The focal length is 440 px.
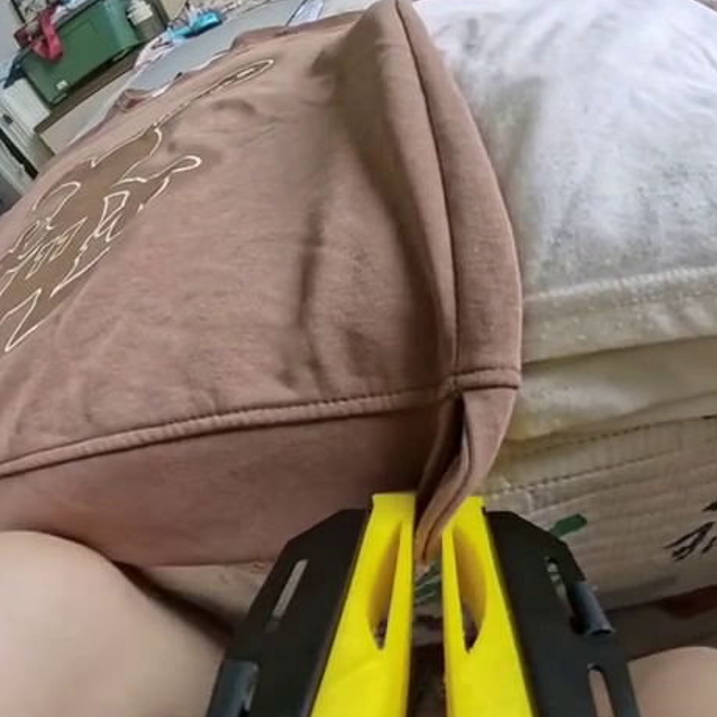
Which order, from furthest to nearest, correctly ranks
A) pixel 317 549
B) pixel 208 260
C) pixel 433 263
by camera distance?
pixel 208 260 → pixel 433 263 → pixel 317 549

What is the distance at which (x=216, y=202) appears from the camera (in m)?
0.23

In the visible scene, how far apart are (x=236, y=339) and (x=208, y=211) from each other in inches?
3.77

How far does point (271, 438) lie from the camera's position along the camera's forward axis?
0.482 ft

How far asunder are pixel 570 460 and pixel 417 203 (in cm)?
10.3

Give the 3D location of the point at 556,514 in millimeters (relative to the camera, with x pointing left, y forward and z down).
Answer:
(-78, 153, 58)

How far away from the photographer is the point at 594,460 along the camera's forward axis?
139 millimetres

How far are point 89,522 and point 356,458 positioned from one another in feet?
0.43

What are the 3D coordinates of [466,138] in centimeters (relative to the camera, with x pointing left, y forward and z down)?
(-3.6, 15.9, -8.5)

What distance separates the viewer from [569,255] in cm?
12.2

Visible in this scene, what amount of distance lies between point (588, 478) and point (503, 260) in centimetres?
8.4

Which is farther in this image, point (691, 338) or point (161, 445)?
point (161, 445)

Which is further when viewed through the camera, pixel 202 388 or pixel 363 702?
pixel 202 388

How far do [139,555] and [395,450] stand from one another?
13.4cm

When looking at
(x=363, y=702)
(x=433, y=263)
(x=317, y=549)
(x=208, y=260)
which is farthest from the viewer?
(x=208, y=260)

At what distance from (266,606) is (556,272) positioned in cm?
11.5

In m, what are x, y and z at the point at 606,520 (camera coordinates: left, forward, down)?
(-0.102, 0.153, 0.062)

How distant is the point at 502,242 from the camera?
0.13 m

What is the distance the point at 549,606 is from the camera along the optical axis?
68mm

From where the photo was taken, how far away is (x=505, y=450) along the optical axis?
143 mm

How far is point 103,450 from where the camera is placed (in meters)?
0.16

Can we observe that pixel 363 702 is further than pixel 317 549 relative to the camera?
No

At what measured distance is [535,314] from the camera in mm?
122
